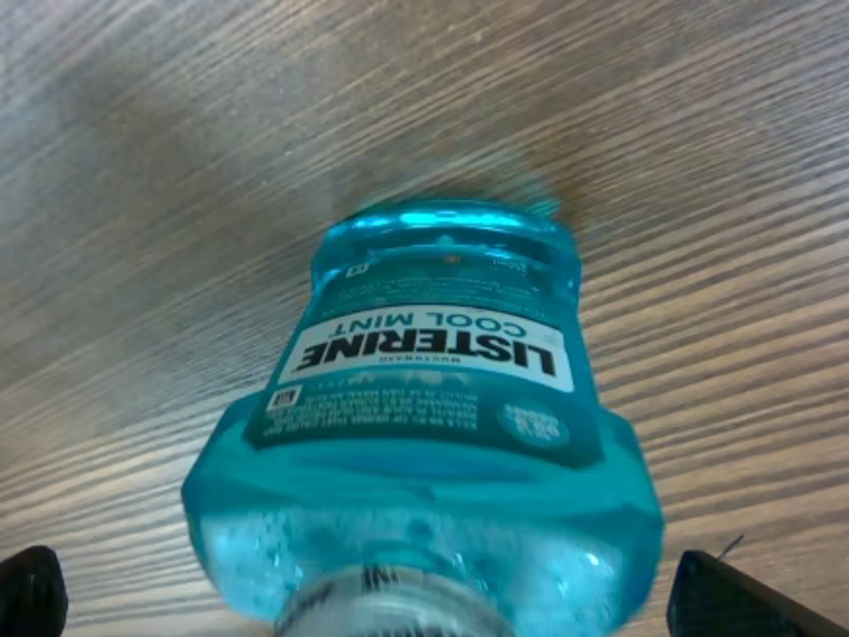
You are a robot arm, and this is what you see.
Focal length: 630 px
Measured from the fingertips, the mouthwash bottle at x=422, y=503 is 0.02 m away.
